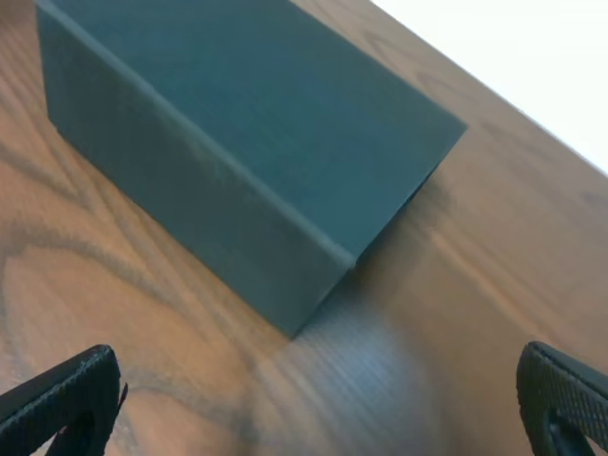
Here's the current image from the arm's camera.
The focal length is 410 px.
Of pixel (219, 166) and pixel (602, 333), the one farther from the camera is pixel (602, 333).
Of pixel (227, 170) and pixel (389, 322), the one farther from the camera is pixel (389, 322).
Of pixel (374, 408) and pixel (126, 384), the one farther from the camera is pixel (374, 408).
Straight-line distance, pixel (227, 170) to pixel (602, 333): 33.3cm.
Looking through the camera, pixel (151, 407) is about 19.3cm away.
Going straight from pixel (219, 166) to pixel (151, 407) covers 11.6cm.
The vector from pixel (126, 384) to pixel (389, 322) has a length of 15.8cm.
